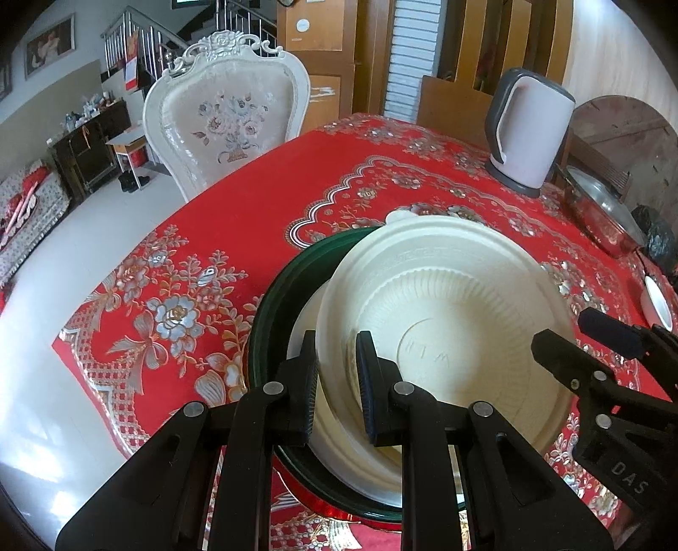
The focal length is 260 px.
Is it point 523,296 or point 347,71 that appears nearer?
point 523,296

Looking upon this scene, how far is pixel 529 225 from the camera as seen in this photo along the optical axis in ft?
1.09

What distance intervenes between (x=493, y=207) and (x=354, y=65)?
84.8 cm

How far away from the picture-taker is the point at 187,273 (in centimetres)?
24.1

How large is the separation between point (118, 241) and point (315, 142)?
5.534 feet

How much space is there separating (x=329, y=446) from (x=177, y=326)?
18.2 cm

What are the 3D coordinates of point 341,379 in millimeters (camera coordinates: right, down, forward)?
(2, 38, 94)

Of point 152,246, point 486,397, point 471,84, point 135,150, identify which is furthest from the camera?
point 135,150

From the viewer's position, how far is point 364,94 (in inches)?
35.29

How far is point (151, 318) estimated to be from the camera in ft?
0.67

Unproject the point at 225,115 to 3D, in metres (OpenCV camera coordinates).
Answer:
(-0.301, -0.443, 0.567)

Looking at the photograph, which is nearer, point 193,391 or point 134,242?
point 193,391

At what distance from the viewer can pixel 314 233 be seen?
0.933 ft

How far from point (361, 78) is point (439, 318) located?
42.99 inches

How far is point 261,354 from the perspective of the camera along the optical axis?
0.11m

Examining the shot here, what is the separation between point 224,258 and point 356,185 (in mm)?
208

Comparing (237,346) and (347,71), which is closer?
(237,346)

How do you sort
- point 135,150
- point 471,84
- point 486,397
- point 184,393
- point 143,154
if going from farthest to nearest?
point 143,154 > point 135,150 > point 471,84 > point 184,393 > point 486,397

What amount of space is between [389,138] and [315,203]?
0.30 metres

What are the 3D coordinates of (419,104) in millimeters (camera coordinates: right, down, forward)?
(334, -694, 838)

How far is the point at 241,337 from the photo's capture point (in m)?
0.20

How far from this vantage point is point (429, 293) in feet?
0.49

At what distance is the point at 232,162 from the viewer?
66.8 cm
